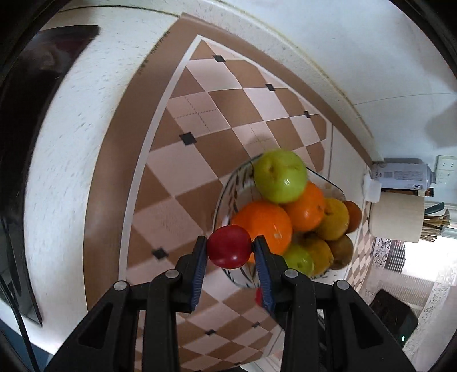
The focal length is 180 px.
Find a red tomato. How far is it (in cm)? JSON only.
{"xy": [229, 245], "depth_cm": 10.8}
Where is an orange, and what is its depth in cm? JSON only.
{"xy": [260, 217], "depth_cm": 14.9}
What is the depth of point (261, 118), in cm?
20.5
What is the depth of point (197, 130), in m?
0.169
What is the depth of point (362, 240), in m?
0.409
